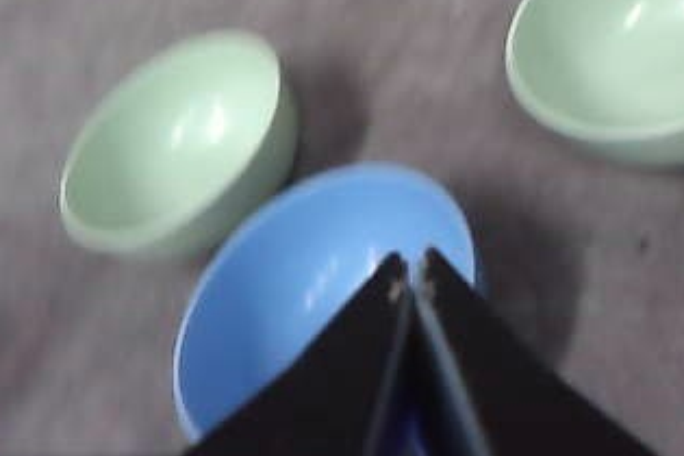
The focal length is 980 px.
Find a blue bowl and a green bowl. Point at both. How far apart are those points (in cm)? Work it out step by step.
Blue bowl: pixel (289, 270), depth ≈ 44.5 cm
Green bowl: pixel (665, 42), depth ≈ 46.3 cm
Offset across the image ≈ 20.4 cm
Depth offset = 46.3 - 44.5 = 1.8 cm
Total distance = sqrt(offset across the image^2 + depth offset^2) = sqrt(20.4^2 + 1.8^2) = 20.5 cm
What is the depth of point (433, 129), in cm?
50.6
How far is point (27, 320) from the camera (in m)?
0.557
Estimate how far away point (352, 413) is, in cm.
8.8
